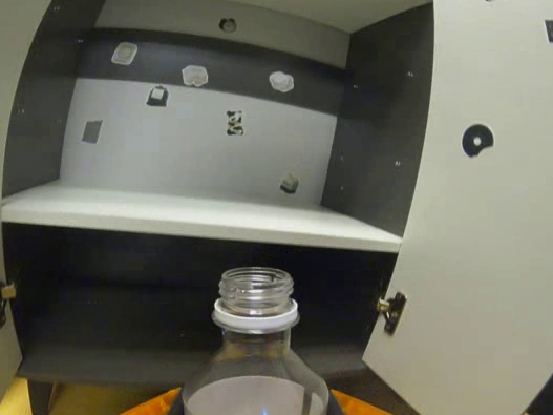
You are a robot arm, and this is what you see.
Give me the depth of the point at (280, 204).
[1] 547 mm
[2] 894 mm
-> 1
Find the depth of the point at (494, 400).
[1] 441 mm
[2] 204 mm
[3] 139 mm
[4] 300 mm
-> 2
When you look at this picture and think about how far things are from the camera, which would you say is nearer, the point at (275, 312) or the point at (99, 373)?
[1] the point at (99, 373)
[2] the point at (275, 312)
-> 2
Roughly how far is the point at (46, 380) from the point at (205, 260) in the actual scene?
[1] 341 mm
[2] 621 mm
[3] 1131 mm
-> 1
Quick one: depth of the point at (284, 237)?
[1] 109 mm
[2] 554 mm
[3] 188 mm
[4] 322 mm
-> 4
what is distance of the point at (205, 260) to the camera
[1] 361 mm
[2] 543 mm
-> 2
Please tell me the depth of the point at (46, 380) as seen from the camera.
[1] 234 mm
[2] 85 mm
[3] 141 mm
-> 1
